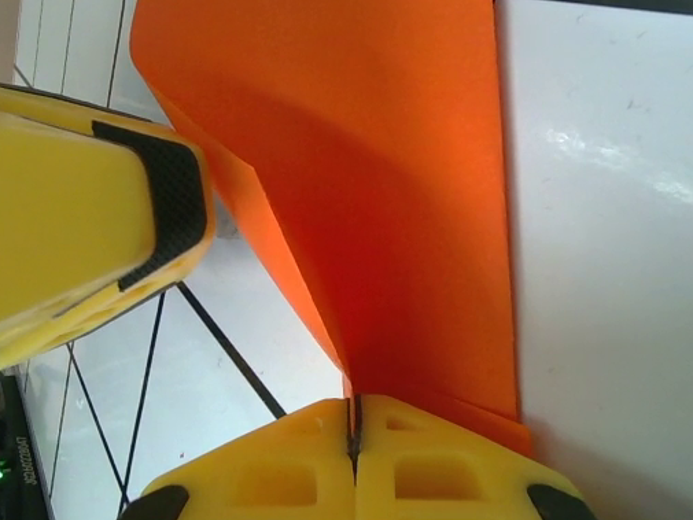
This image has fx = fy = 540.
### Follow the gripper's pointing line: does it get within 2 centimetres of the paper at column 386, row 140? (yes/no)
no

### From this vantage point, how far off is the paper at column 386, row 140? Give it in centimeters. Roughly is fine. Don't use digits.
ten centimetres

